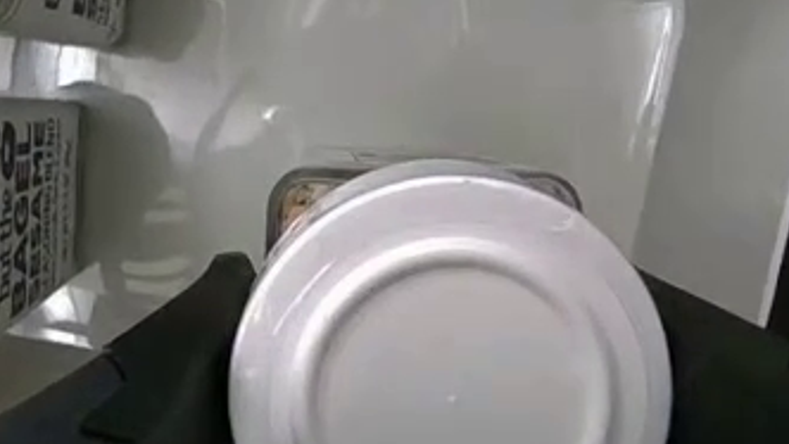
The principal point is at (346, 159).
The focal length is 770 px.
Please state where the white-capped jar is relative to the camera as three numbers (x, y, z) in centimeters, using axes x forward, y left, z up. [7.4, -1.0, -2.0]
